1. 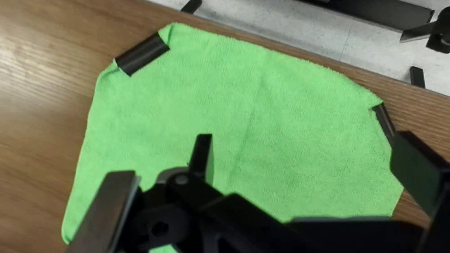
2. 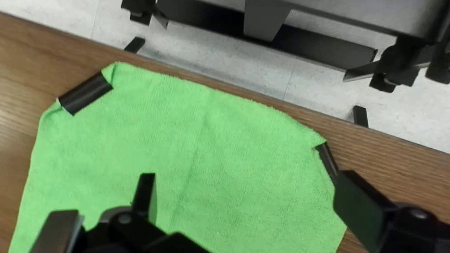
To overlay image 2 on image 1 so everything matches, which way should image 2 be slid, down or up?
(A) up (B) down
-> A
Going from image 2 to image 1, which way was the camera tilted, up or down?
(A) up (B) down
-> B
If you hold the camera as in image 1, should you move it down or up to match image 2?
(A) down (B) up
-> B
